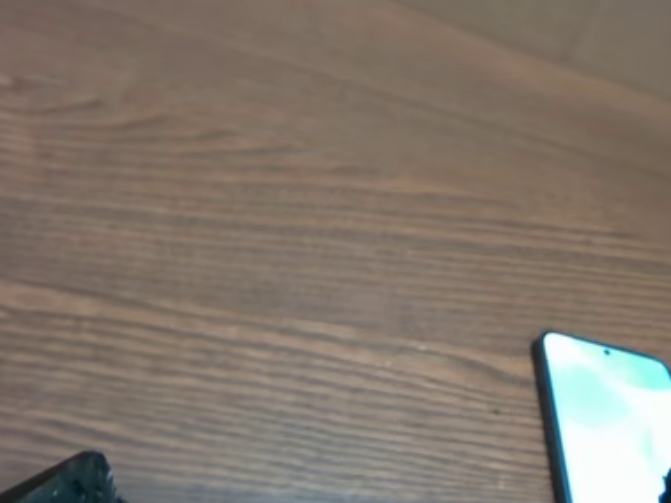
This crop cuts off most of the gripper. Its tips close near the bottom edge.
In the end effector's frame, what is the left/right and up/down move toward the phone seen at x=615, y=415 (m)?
right by 0.098 m, down by 0.094 m
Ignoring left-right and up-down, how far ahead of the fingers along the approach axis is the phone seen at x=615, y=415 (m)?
about 0.134 m
